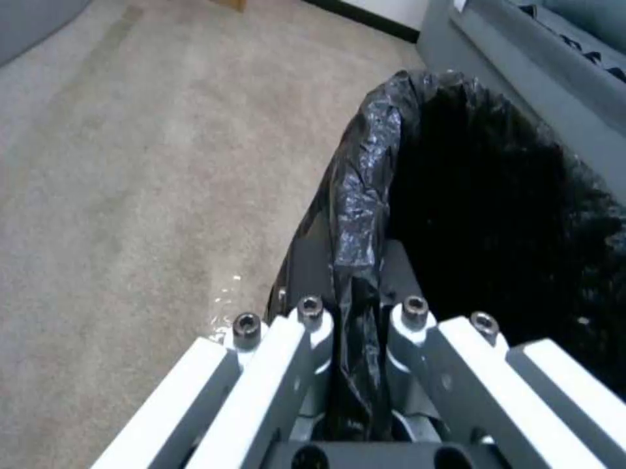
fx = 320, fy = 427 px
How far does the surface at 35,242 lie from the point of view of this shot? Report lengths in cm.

43.4

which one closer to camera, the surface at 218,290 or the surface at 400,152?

surface at 400,152

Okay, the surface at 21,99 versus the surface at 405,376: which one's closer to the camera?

surface at 405,376

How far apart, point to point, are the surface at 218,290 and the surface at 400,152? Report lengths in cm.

38.3

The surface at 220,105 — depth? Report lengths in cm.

76.4

